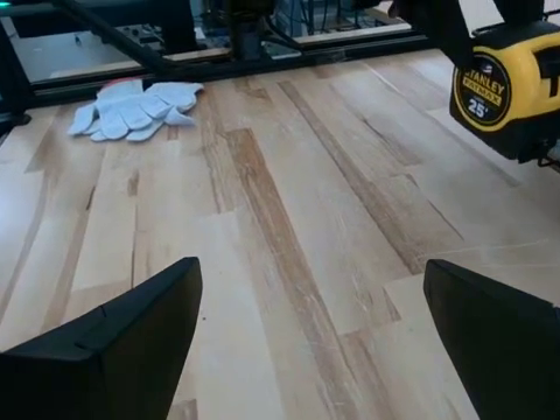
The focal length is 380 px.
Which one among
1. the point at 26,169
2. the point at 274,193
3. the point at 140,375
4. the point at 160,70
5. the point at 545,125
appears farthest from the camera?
the point at 160,70

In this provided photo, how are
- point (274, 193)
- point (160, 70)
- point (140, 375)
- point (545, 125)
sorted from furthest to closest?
point (160, 70) > point (274, 193) > point (545, 125) > point (140, 375)

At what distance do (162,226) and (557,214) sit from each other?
338mm

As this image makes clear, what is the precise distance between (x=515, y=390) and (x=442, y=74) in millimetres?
603

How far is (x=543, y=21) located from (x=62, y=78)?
653 mm

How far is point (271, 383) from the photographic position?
220 mm

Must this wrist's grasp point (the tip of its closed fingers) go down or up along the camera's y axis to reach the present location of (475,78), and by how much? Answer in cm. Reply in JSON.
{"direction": "up", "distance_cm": 11.7}

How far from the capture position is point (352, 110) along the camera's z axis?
50.6 centimetres

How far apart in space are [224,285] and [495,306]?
22.5 cm

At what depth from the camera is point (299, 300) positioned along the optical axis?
267 mm

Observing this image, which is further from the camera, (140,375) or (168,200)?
(168,200)

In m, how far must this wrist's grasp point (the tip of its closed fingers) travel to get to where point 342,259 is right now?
0.19

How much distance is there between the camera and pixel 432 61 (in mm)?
630

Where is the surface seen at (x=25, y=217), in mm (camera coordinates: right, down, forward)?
(-246, 7, 367)

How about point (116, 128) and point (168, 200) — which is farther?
point (116, 128)

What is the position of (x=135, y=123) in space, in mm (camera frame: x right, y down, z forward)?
(-186, -112, 496)

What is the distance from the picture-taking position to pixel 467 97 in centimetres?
29.6

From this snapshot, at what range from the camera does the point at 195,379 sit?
8.88 inches

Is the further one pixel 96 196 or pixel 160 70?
pixel 160 70

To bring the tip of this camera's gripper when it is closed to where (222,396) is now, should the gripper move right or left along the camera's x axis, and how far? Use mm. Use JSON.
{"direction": "left", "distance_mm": 43}

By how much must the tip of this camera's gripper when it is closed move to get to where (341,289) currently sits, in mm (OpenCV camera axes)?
(33, 37, 163)

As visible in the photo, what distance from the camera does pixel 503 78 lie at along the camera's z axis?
10.23 inches

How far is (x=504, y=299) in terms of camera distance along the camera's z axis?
0.08 m

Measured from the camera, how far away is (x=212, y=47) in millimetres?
698

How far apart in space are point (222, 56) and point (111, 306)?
0.65 meters

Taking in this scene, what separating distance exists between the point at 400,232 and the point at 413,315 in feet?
0.27

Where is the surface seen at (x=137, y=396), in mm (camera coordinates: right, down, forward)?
(-26, 34, 70)
